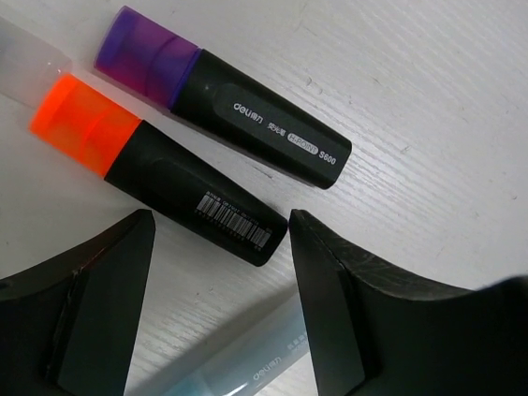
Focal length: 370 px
Query: On which side, left or right, of the fingers is the orange-capped highlighter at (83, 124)?
Result: left
Query: how far is the purple cap away from the gripper tips
Roughly is fine.
Result: 7 cm
Query: How far does the orange-capped highlighter lie from the point of view of this shot? Roughly is fine.
Result: 13 cm
